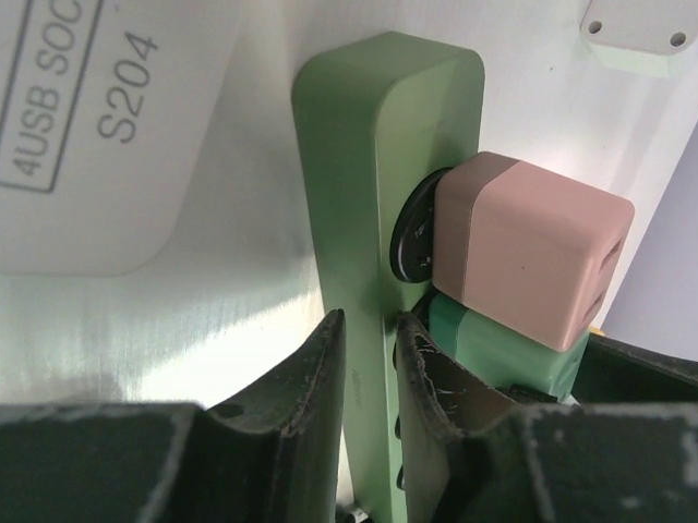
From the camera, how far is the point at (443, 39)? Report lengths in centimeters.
Approximately 15.1 centimeters.

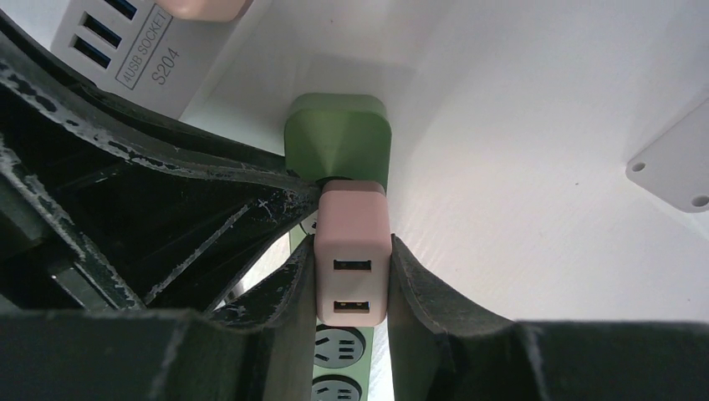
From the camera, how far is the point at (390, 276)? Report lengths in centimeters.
Approximately 11.7 centimeters.

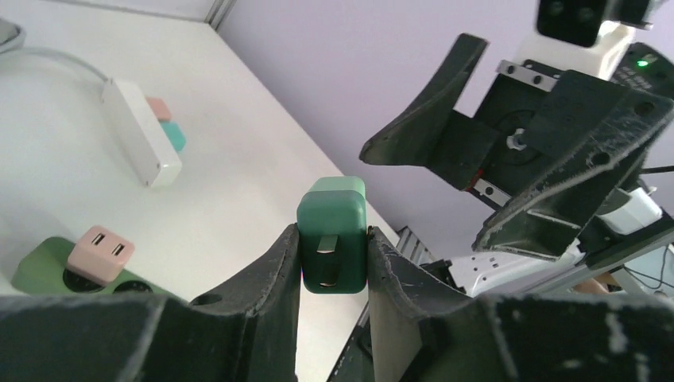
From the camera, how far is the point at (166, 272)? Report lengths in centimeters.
Approximately 39.5 centimeters.

